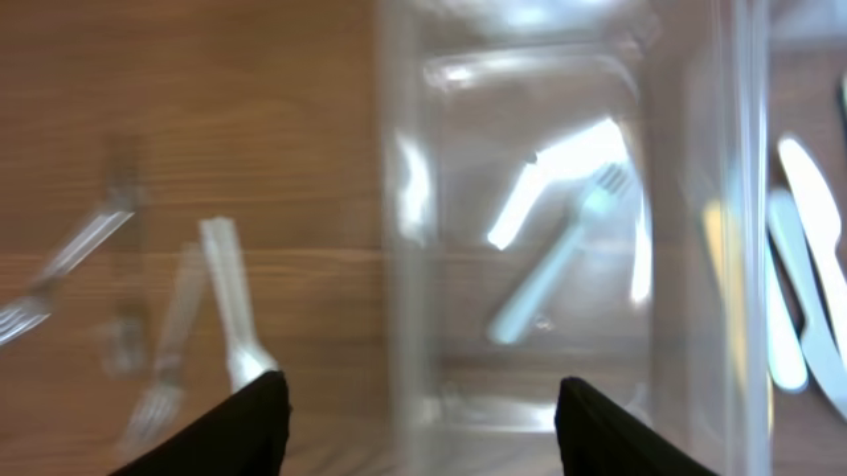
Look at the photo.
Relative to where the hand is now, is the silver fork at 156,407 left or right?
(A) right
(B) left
B
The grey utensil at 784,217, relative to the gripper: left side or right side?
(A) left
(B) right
B
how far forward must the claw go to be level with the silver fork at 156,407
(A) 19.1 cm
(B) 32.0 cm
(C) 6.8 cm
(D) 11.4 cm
A
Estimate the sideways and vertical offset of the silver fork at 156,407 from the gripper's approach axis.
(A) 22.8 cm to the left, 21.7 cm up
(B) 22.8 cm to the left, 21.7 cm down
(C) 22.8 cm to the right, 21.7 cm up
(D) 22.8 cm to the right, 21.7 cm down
B
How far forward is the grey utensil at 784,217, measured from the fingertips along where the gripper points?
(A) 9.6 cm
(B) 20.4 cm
B
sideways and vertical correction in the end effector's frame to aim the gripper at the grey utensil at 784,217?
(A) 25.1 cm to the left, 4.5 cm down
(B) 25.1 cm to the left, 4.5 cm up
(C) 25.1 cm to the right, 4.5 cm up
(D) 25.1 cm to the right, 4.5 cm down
D
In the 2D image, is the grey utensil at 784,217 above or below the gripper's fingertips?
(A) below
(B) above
B
